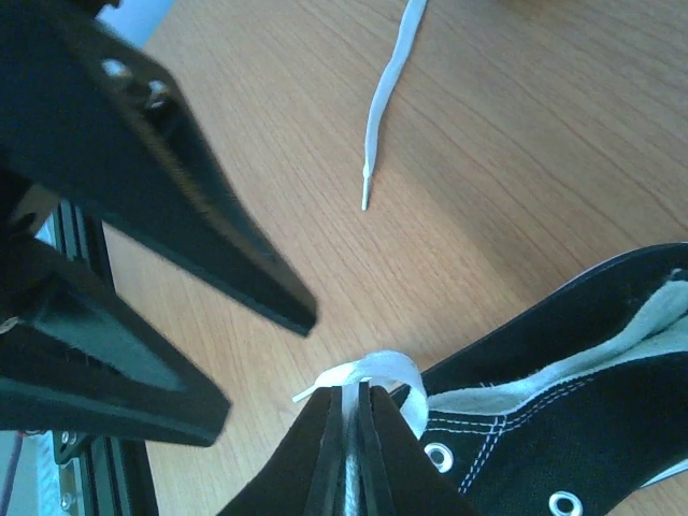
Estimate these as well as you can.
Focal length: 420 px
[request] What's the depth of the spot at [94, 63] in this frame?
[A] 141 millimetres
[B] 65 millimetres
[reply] B
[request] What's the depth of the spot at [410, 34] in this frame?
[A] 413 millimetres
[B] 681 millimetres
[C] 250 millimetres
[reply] C
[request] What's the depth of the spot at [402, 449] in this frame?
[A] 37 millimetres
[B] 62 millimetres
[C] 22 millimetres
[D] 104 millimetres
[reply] B
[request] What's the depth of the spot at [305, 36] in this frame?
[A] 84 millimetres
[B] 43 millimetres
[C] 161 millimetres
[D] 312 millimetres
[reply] D
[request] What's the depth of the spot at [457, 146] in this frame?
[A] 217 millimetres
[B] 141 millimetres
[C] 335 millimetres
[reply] A
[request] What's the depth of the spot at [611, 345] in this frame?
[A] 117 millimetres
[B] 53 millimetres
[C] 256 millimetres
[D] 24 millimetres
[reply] A
